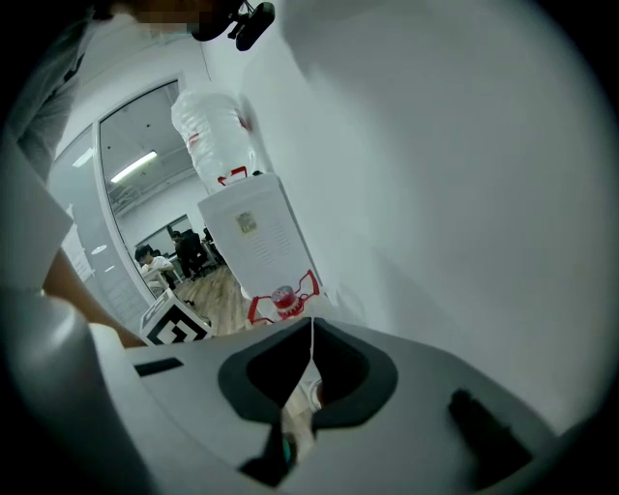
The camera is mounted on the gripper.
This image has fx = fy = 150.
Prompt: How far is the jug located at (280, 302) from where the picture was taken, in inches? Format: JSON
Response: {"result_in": 14.0}

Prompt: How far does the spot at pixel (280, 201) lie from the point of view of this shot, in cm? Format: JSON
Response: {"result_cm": 49.9}

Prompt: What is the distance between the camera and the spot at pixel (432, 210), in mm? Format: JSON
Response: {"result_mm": 146}

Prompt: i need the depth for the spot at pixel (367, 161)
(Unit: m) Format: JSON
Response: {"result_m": 0.191}

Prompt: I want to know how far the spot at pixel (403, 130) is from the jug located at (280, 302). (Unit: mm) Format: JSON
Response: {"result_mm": 403}

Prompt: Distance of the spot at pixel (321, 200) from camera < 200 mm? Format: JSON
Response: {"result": false}

